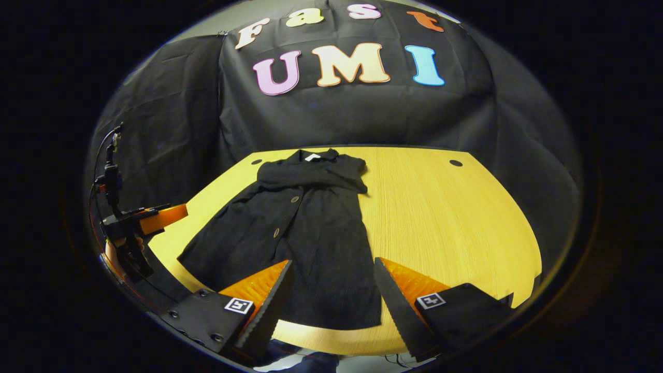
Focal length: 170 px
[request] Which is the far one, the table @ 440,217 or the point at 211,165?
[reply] The point at 211,165.
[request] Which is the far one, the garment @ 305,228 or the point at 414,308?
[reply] The garment @ 305,228.
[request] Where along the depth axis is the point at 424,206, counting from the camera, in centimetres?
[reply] 32.5 centimetres.
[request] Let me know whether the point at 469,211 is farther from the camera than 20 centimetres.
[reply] Yes.
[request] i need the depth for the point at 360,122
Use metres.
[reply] 0.750 metres.
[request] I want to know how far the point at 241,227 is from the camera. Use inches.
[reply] 13.0 inches.
